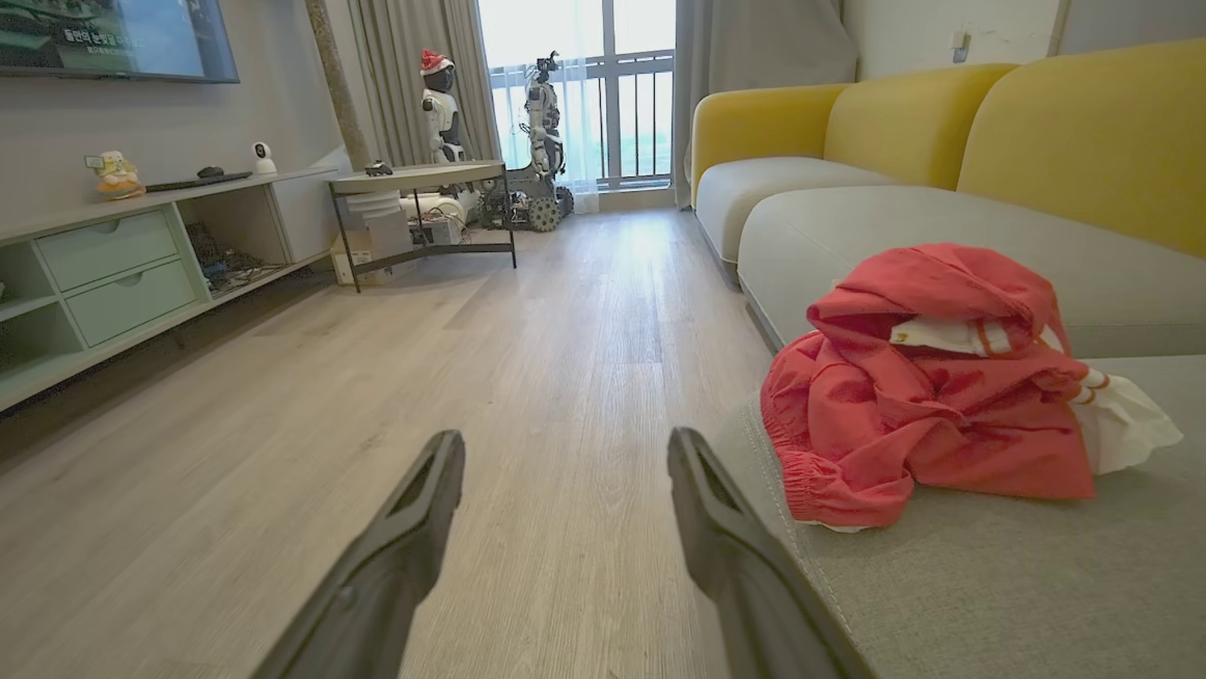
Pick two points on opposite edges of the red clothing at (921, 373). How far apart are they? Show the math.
True size ≈ 15.4 cm
Opposite edges: (905, 248), (937, 485)
Size in pixels = √((937 - 905)² + (485 - 248)²) = 239 px
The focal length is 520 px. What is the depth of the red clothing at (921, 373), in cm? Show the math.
Distance from the camera = focal length · true size / size in pixels = 520 · 15.4 / 239 = 33.5 cm
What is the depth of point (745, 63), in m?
3.08
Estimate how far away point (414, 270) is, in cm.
257.7
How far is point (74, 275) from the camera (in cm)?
129.4
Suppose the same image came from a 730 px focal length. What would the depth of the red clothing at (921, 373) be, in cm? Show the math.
Distance from the camera = focal length · true size / size in pixels = 730 · 15.4 / 239 = 47.0 cm
